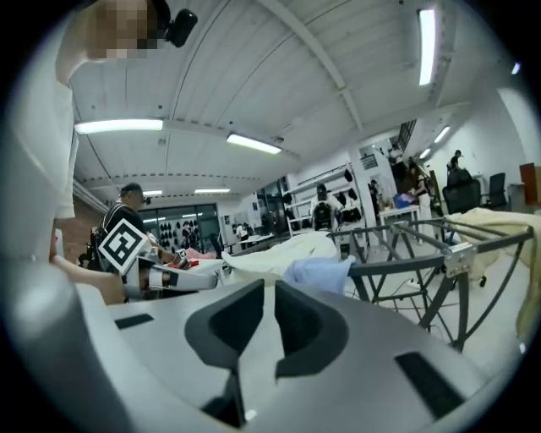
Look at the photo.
Give me the range from the camera to point (191,149). (in m)
The depth is 2.21 m.
depth check: point (313,246) beyond point (314,119)? Return a boolean.
False
Say the depth of point (369,210). (in m)
Maybe 2.57 m.
Need to know if point (211,138) is further from the camera than point (390,203). Return a boolean.
False
Given 4.3 m, is point (257,130) nearer the camera than that? Return a boolean.
True
In the actual world, point (211,138) is how far from point (191,149) in m?
The distance is about 0.74 m.
